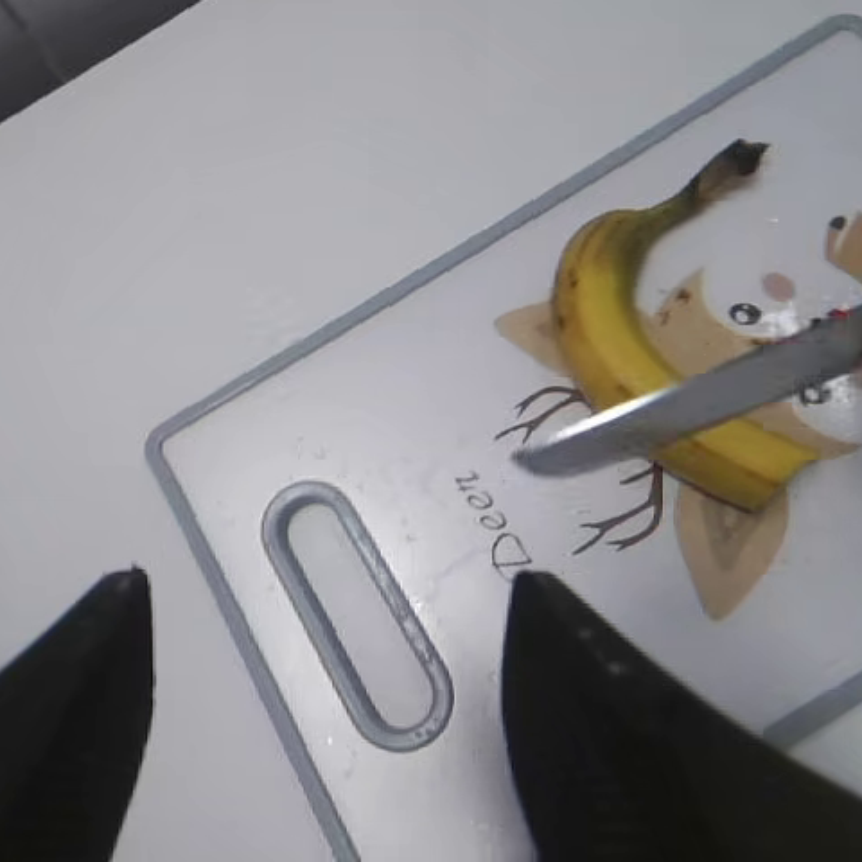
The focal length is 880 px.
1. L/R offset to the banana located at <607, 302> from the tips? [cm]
right 11.1 centimeters
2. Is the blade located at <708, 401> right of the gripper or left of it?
right
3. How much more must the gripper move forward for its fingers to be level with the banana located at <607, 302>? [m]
0.230 meters
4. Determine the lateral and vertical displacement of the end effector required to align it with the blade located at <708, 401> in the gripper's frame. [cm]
right 14.1 centimeters, down 3.9 centimeters
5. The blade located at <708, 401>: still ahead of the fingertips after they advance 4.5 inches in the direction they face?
yep
